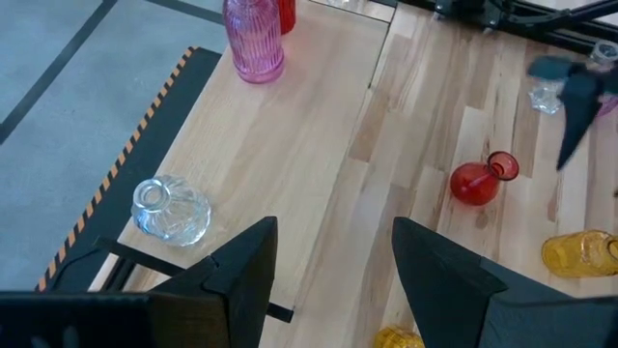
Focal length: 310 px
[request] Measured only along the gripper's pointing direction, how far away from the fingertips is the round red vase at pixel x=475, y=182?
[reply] about 0.329 m
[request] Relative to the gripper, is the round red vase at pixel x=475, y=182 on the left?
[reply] no
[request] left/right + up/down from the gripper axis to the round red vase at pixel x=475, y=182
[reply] 0.229 m right, 0.107 m down
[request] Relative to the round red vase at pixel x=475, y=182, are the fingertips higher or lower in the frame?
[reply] lower
